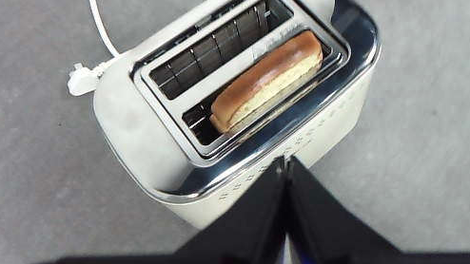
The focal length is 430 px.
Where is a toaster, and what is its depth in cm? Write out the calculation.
Location: (157, 91)
Opposite edges: (123, 167), (367, 15)
Span in pixels = √((367 - 123)² + (167 - 15)²) = 287 px
True span ≈ 24.7 cm
Distance from the camera = focal length · true span / span in pixels = 430 · 24.7 / 287 = 37.0 cm
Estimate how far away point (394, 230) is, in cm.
48.6
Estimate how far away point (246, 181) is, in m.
0.38
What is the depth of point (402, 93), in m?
0.56
